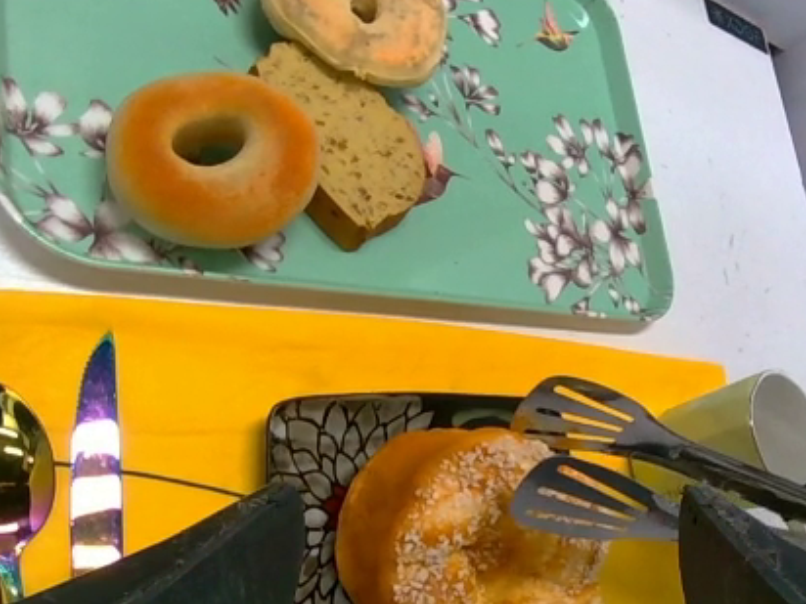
Between the bread slice at (x=370, y=172) and the tray at (x=537, y=217), which is at greater depth? The tray
need width of the donut at (x=210, y=153) 9.4 centimeters
what depth is the donut at (x=210, y=153) at 36.5 centimeters
